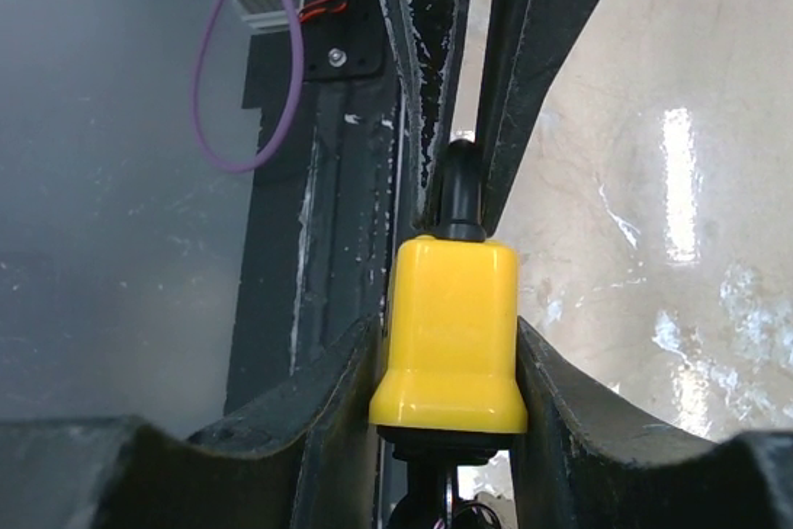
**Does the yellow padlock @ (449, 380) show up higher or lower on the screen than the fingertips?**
lower

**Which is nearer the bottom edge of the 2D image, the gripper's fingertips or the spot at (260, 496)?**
the spot at (260, 496)

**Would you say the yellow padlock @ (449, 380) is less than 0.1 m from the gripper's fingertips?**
yes

